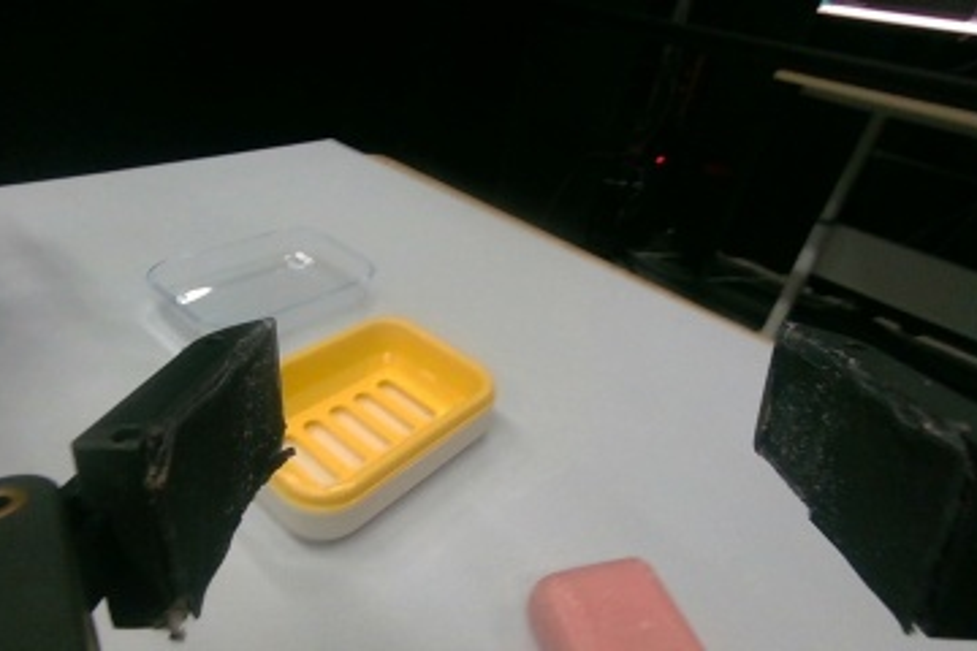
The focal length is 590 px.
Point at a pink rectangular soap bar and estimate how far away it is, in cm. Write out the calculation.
Pixel: (603, 608)
Edges: (530, 604), (674, 604)
Size in pixels = 674 − 530 = 144 px
Real size ≈ 5.5 cm
Distance from the camera = focal length × real size / size in pixels = 590 × 5.5 / 144 = 22.5 cm
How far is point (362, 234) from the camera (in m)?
0.53
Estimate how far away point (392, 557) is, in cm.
26.3
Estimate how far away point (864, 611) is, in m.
0.27
